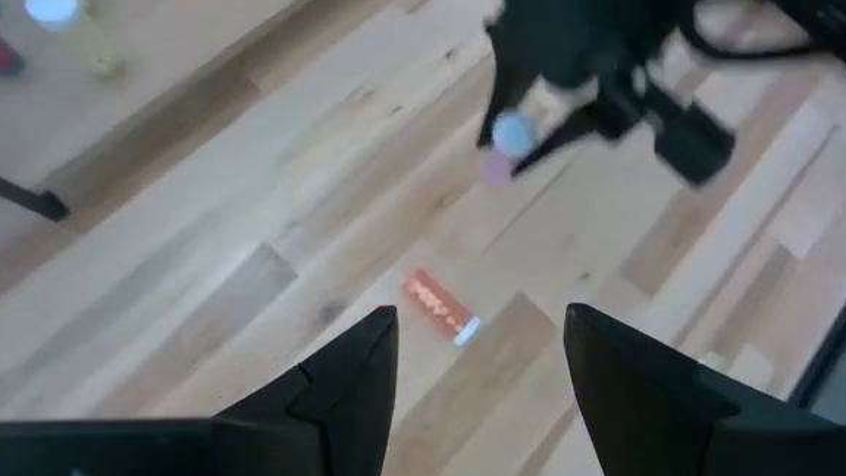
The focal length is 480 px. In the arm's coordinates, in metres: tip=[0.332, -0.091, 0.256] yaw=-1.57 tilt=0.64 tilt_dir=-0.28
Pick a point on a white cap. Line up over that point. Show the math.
White cap: at (53, 2)
Going straight down, the gripper lands at: (383, 360)
Gap right in the picture: about -0.207 m
Gap up in the picture: about 0.201 m
Picture right, in the arm's axes = (cos(yaw), sin(yaw)) = (cos(-1.57), sin(-1.57)) = (0.001, -1.000)
Picture up, in the arm's axes = (-sin(yaw), cos(yaw)) = (1.000, 0.001)
Move = gap right * picture right + gap up * picture up = -0.207 * (0.001, -1.000) + 0.201 * (1.000, 0.001) = (0.201, 0.207) m
Target = tip + move = (0.332, -0.091) + (0.201, 0.207) = (0.533, 0.116) m
Distance to move = sqrt(0.201^2 + 0.207^2) = 0.289 m
Lined up to begin with (within 0.02 m)? 0.289 >= 0.02, so no
